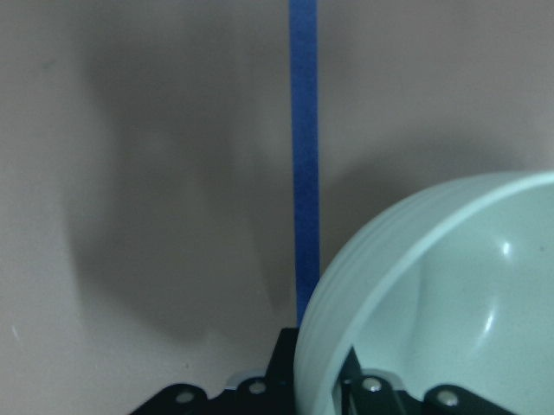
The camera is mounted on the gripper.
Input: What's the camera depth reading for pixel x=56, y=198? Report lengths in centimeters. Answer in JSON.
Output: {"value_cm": 13.8}
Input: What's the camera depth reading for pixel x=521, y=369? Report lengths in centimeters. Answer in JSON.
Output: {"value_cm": 16.0}
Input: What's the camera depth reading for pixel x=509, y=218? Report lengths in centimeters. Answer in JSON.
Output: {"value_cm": 14.8}
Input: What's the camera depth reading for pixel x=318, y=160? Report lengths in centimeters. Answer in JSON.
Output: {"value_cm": 15.4}
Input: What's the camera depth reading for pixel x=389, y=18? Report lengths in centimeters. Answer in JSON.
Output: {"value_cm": 14.7}
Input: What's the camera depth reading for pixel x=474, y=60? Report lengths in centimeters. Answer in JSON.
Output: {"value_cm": 15.7}
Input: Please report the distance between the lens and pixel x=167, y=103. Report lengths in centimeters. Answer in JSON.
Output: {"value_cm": 13.8}
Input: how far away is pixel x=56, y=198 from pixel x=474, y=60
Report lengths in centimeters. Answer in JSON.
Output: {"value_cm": 16.4}
